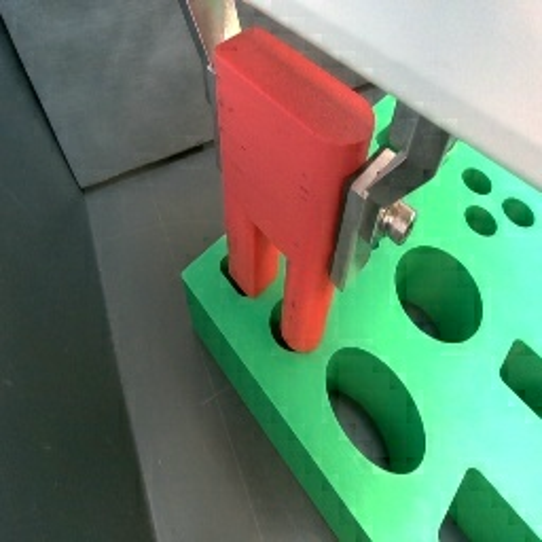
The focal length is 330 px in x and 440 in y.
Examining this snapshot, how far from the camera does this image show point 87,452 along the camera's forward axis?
0.161 metres

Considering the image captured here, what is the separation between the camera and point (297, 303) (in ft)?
0.503

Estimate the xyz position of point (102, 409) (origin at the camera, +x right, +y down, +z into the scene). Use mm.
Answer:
(-92, 58, 188)

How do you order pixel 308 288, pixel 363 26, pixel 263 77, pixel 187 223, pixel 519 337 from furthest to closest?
pixel 187 223 → pixel 519 337 → pixel 308 288 → pixel 263 77 → pixel 363 26

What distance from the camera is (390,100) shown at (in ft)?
0.939

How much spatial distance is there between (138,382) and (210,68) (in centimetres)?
15.5

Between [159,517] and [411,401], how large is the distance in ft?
0.476

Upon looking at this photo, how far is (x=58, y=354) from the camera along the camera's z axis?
170 mm

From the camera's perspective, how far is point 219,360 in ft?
0.705

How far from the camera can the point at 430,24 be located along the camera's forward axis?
6.2cm

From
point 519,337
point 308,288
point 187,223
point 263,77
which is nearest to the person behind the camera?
point 263,77

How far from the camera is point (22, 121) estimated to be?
0.233 meters

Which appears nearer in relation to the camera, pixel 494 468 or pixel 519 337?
pixel 494 468

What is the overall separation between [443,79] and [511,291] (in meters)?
0.183

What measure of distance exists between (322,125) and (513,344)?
0.166 metres

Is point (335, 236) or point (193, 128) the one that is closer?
point (335, 236)

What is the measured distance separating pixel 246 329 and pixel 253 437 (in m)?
0.057

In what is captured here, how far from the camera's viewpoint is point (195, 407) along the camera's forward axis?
211mm

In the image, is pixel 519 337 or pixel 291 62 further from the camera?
pixel 519 337

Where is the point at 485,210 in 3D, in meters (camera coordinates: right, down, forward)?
(0.156, -0.033, 0.232)

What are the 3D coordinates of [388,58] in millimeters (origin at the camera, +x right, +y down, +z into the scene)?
(27, -35, 71)

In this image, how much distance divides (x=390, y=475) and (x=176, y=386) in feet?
0.438

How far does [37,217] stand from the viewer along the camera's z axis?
0.668 ft
